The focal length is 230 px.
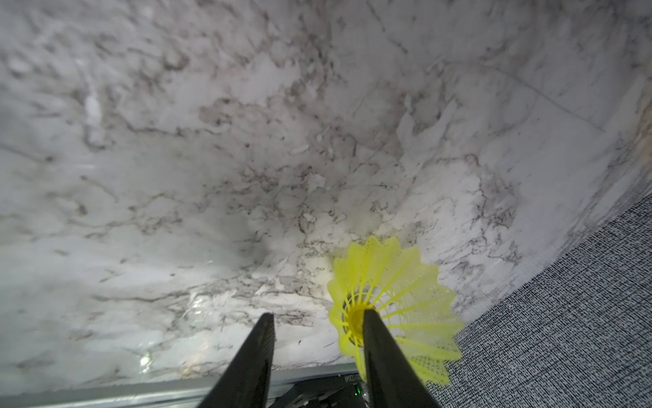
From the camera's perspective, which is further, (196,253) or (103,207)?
(196,253)

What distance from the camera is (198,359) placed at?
0.129m

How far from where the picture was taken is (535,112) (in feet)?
0.388

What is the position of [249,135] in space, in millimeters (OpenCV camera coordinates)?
(-21, -17, 68)

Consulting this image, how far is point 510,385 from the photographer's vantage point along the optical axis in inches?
16.58

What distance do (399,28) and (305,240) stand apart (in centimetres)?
8.1

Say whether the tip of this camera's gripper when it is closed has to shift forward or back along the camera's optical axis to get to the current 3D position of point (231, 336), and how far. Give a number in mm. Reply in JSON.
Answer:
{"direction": "forward", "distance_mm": 33}

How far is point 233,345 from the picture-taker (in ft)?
0.443

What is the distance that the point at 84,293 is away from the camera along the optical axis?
7.7 centimetres

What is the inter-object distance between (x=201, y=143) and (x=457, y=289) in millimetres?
289

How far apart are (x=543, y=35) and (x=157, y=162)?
0.481 ft

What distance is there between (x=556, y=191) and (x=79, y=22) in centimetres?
29.7

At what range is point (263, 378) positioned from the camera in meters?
0.082

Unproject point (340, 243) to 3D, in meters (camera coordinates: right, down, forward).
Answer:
(0.012, 0.022, 0.118)

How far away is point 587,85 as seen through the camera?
0.405 feet

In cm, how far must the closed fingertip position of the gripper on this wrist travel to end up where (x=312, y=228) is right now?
3.9

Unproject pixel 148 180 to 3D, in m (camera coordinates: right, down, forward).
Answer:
(-0.048, -0.005, 0.065)

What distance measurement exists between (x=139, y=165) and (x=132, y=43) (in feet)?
0.090

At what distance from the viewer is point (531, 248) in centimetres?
27.9

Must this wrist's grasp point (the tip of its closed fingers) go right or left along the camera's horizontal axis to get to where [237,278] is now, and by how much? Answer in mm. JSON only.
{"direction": "left", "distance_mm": 37}

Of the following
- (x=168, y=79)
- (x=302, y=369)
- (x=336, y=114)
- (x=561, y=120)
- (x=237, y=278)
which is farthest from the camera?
(x=302, y=369)

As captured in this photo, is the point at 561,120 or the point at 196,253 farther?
the point at 561,120

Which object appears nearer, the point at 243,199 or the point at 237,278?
the point at 243,199

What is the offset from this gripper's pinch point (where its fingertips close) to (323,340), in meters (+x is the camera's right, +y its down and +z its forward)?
(0.004, 0.056, 0.089)

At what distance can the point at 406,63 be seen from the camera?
0.075m

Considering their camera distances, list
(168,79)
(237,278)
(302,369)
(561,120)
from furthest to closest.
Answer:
(302,369)
(561,120)
(237,278)
(168,79)

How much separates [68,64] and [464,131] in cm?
13.2
